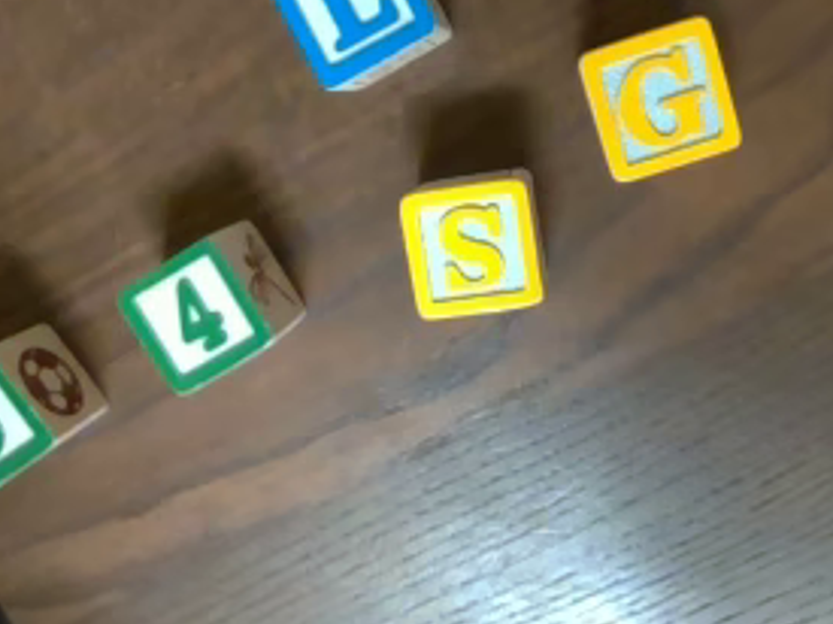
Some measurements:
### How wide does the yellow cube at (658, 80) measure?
1.2 inches.

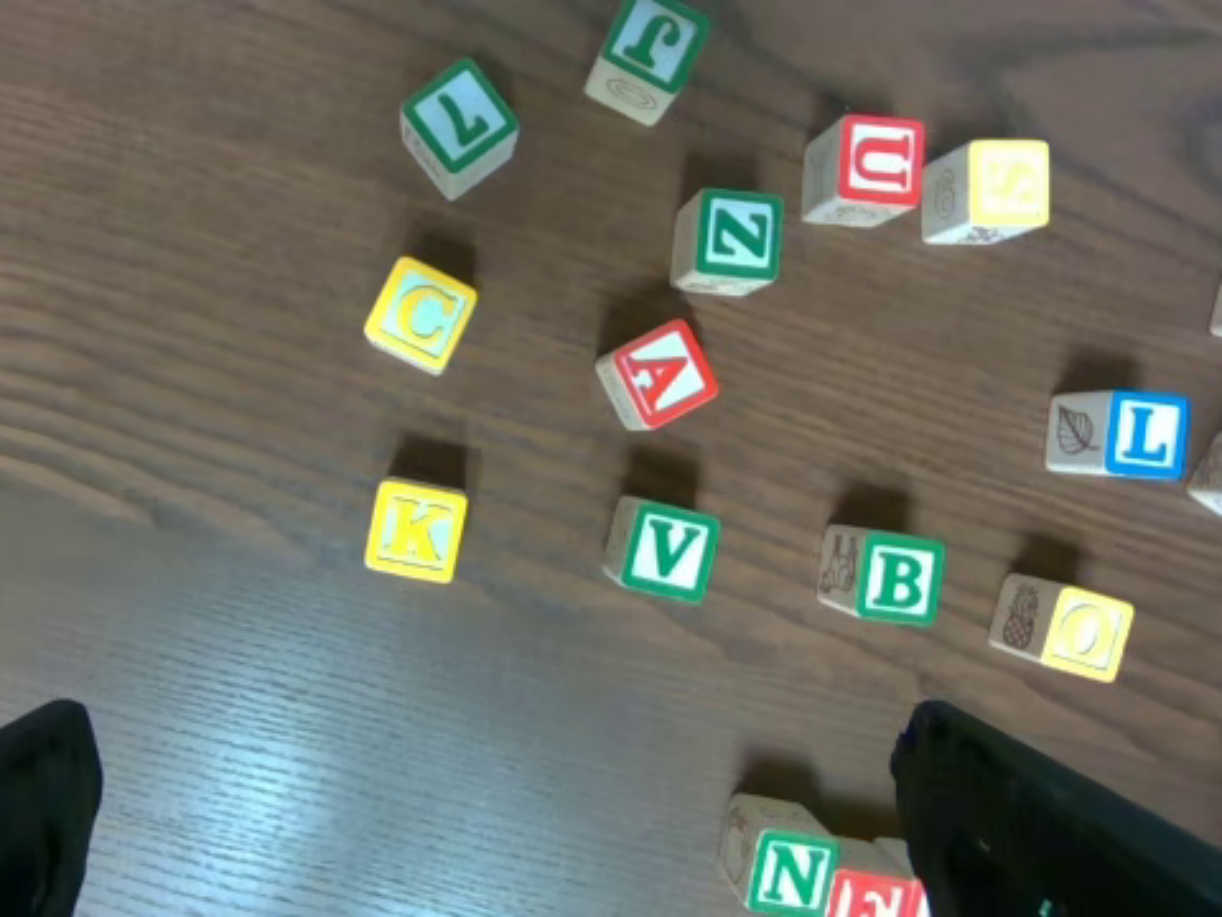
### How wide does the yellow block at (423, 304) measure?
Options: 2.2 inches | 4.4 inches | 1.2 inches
1.2 inches

